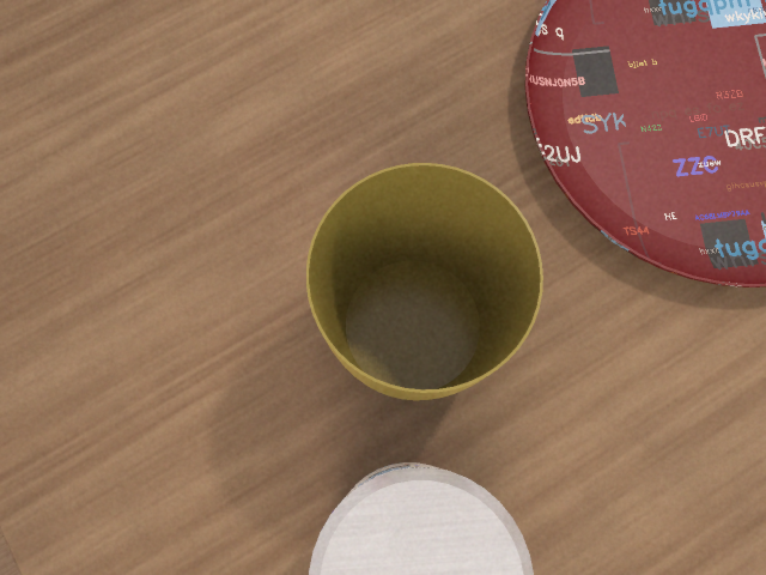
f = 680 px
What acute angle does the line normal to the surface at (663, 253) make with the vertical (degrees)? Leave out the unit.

22

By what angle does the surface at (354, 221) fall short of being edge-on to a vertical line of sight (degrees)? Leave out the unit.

2

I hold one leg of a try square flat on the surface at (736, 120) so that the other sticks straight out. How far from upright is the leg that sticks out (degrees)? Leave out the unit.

0

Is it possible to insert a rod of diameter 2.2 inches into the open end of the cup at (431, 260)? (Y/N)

Y

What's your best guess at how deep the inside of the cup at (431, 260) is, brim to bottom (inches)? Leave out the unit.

4.1

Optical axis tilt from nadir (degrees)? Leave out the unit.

13

